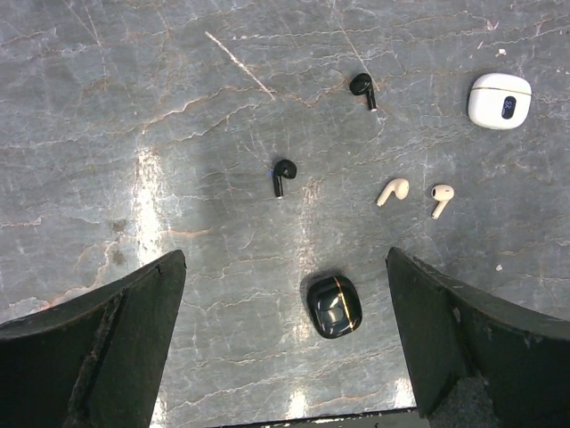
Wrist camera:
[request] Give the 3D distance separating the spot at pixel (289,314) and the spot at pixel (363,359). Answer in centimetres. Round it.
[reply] 9
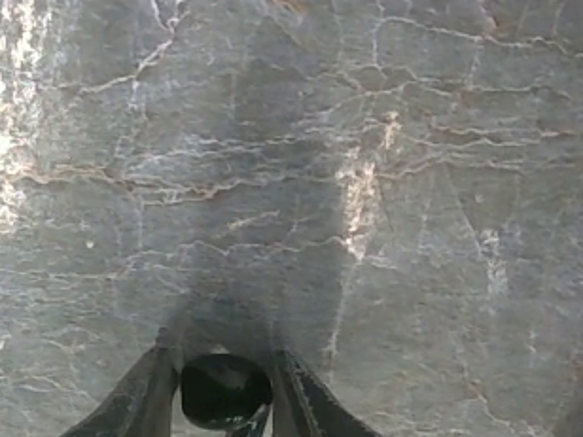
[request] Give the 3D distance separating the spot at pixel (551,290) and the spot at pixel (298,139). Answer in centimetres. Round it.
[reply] 6
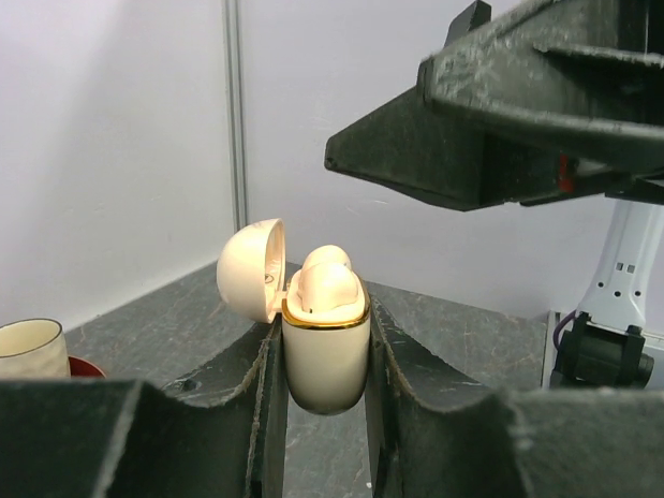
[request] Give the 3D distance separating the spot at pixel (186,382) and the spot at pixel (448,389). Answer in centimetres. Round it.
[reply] 5
